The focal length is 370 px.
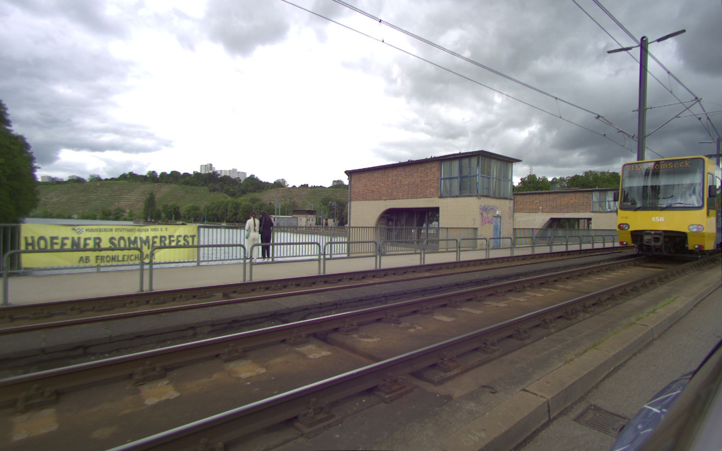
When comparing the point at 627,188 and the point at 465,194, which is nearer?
the point at 627,188

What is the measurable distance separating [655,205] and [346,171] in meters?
21.3

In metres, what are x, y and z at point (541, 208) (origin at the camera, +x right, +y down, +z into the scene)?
(22.47, -1.52, 45.28)

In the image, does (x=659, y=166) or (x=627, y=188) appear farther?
(x=627, y=188)

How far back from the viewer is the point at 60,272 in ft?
30.5

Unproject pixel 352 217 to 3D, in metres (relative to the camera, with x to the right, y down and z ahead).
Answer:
(-0.31, -0.30, 30.01)

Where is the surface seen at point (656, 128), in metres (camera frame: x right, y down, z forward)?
(13.44, -3.99, 16.72)

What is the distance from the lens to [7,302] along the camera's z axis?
20.5 feet

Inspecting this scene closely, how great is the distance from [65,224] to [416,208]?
68.7 feet

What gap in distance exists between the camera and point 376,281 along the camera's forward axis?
28.8ft

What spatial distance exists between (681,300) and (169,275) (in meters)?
10.7

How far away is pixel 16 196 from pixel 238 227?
73467 millimetres

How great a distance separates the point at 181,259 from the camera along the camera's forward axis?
10797 millimetres

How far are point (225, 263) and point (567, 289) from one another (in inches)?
374

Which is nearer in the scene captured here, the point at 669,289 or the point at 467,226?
the point at 669,289

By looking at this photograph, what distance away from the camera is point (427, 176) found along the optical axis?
24165 mm

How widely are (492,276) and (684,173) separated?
958 centimetres

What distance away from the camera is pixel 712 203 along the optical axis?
11.9m

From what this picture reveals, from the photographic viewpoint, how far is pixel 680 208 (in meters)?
12.3

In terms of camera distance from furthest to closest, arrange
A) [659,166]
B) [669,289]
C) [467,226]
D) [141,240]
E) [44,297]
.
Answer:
1. [467,226]
2. [659,166]
3. [141,240]
4. [669,289]
5. [44,297]

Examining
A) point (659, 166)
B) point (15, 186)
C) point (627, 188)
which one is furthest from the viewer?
point (15, 186)

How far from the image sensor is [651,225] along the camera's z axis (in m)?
12.8

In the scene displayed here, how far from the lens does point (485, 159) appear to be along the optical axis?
2148 centimetres
